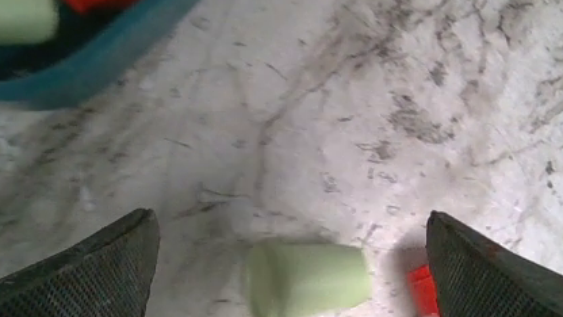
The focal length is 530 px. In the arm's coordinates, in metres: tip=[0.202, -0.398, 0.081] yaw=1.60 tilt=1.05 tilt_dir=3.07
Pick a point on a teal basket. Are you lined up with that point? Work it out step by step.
Teal basket: pixel (60, 73)
Where the gripper would land if lowered vertically: (249, 230)
Offset right in the picture ≈ -0.064 m
Offset up in the picture ≈ 0.045 m
Picture right, in the arm's axes = (cos(yaw), sin(yaw)) = (cos(1.60), sin(1.60)) = (-0.029, 1.000)
Picture up, in the arm's axes = (-sin(yaw), cos(yaw)) = (-1.000, -0.029)
Move = offset right × picture right + offset up × picture up = -0.064 × (-0.029, 1.000) + 0.045 × (-1.000, -0.029) = (-0.043, -0.065) m
Target = tip + move = (0.202, -0.398) + (-0.043, -0.065) = (0.159, -0.463) m
Distance to move = √((-0.043)² + (-0.065)²) = 0.078 m
Lined up (within 0.02 m)? 0.078 ≥ 0.02, so no
